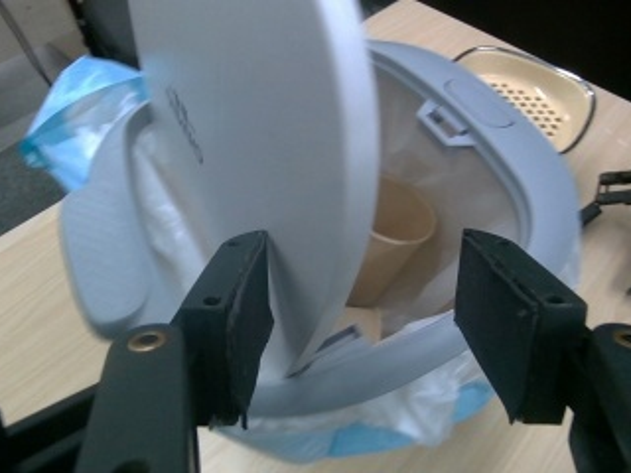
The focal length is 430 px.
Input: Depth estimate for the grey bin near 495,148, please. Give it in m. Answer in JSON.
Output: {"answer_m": 0.195}
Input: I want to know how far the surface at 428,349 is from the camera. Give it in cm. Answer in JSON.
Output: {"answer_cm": 14.9}
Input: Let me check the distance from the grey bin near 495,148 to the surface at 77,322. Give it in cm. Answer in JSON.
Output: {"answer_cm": 40.5}
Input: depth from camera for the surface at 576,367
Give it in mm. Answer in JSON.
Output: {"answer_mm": 69}
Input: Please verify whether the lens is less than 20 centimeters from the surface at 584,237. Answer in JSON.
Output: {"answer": false}
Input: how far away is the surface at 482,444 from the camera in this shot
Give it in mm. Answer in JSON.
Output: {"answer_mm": 354}
